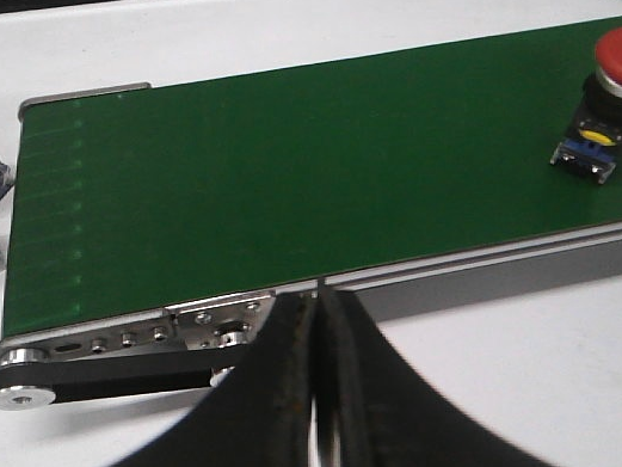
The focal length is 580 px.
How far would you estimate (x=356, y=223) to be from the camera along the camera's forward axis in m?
0.31

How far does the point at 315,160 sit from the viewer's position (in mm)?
329

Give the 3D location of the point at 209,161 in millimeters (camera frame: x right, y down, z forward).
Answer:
(-57, -41, 329)

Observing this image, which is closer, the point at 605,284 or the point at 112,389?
the point at 112,389

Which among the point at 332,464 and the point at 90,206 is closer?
the point at 332,464

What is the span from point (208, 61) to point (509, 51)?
234mm

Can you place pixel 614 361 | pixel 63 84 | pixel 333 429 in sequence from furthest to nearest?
pixel 63 84 → pixel 614 361 → pixel 333 429

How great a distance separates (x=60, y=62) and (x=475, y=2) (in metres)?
0.36

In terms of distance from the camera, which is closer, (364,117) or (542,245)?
(542,245)

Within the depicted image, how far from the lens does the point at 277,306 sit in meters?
0.12

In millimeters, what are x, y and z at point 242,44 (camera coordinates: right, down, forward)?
(-57, -157, 481)

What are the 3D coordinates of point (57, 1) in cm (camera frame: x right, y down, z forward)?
(-22.3, -20.4, 50.8)

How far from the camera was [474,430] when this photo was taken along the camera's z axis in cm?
6.7

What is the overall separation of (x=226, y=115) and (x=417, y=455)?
0.31m

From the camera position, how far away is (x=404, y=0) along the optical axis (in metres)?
0.51

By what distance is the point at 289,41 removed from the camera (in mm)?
482

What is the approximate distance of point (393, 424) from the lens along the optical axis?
0.223 ft

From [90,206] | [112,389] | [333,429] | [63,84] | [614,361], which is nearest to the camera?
[333,429]

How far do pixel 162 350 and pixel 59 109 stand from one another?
162mm

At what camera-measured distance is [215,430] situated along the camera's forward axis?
0.221 feet

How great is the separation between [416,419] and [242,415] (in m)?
0.02

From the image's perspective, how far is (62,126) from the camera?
0.34m

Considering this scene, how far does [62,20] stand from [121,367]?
1.140 ft
